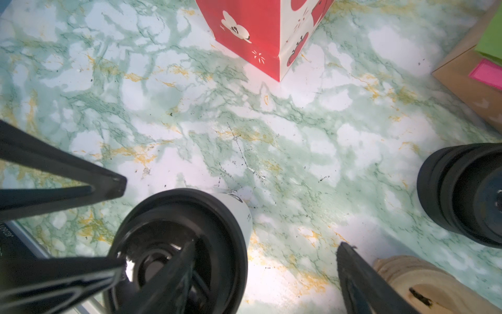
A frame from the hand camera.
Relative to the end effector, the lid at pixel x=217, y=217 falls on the left.
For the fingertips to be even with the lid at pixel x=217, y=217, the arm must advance 1.9 centimetres.
